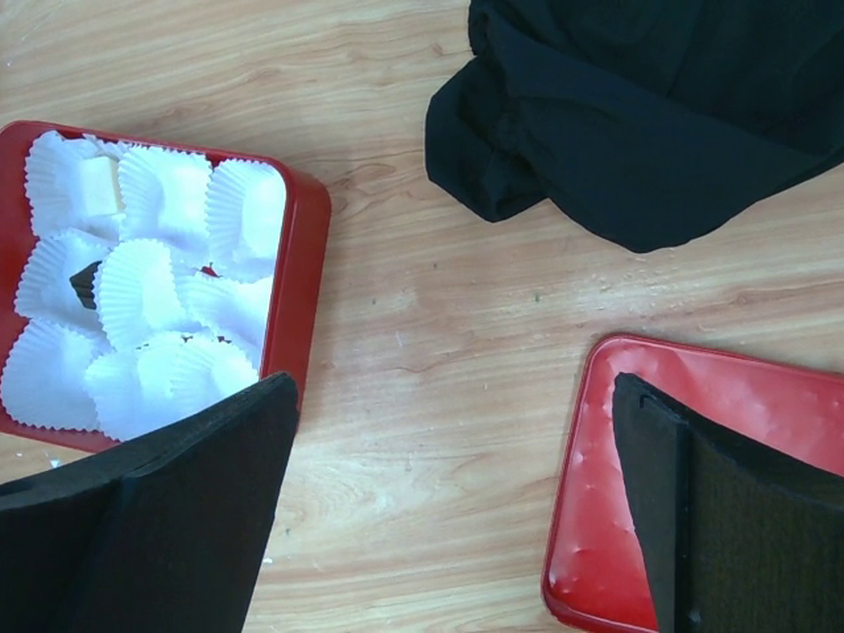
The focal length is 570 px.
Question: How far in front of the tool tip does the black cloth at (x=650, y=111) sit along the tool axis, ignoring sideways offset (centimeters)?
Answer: 16.3 cm

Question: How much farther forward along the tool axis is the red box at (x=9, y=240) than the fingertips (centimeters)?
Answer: 17.2 cm

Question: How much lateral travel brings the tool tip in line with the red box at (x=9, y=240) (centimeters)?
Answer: 27.9 cm left

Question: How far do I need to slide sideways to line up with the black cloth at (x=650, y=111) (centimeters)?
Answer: 8.7 cm right

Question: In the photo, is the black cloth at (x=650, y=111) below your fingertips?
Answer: no

